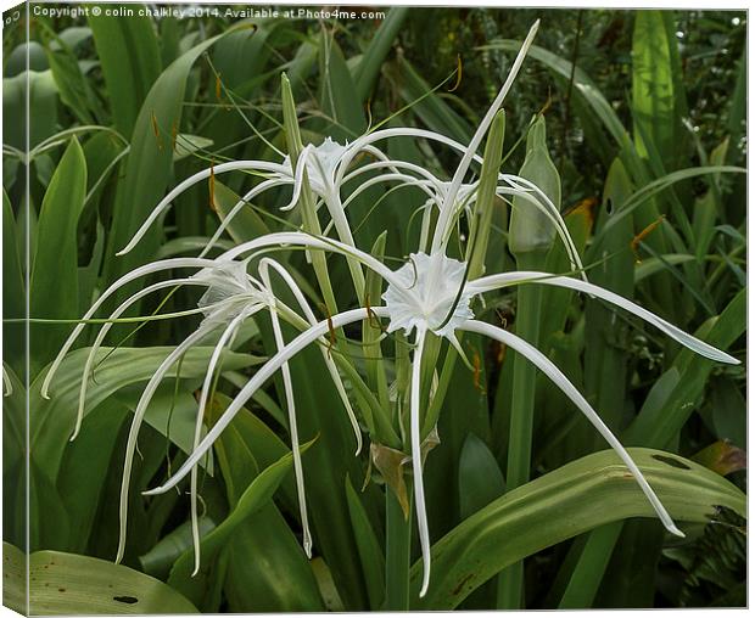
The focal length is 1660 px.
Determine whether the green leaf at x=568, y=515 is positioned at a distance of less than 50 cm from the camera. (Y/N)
N
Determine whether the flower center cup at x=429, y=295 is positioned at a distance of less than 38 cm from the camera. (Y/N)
N
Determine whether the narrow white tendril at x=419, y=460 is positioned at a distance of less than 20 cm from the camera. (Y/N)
N
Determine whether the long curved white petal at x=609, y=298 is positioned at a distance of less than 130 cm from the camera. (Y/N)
Y
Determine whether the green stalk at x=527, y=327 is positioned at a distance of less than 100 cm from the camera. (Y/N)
Y
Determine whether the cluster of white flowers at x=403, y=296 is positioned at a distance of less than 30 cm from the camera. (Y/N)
N
